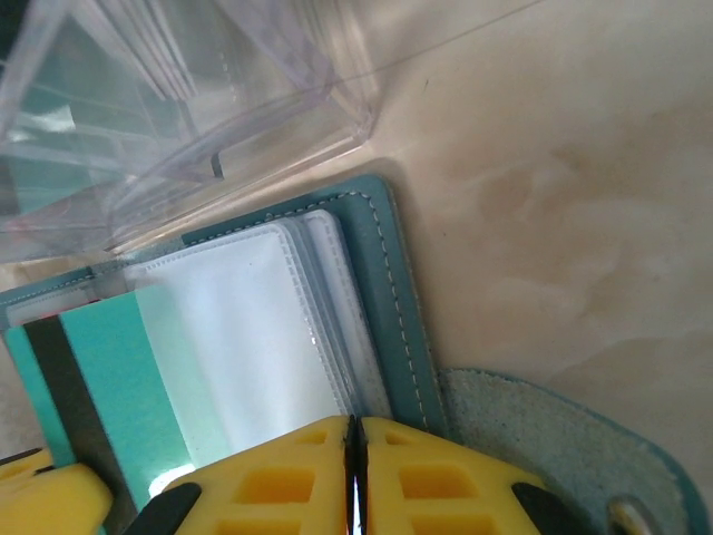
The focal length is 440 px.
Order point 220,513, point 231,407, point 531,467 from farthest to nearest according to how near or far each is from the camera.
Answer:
point 231,407 → point 531,467 → point 220,513

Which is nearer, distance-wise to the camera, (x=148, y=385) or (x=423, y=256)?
(x=423, y=256)

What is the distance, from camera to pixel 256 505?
59mm

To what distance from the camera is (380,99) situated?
8.1cm

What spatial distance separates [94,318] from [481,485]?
0.341 ft

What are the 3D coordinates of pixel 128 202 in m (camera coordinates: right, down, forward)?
(-0.063, -0.019, 0.119)

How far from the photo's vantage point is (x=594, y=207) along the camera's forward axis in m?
0.069

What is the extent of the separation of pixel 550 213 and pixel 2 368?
0.226 metres

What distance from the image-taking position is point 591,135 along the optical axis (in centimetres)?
6.7

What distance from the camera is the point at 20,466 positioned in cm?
13.6

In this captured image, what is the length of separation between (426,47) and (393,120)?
0.044 ft

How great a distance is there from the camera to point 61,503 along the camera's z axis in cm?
11.4

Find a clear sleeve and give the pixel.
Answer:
(245, 333)

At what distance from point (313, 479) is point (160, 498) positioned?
0.022 m

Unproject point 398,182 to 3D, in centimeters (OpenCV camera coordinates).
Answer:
(0.8, -1.7, 8.4)

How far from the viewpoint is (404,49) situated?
0.253 feet

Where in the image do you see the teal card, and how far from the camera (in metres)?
(100, 372), 0.117 metres

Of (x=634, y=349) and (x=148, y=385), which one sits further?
(x=148, y=385)

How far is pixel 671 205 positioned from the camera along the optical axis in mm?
64
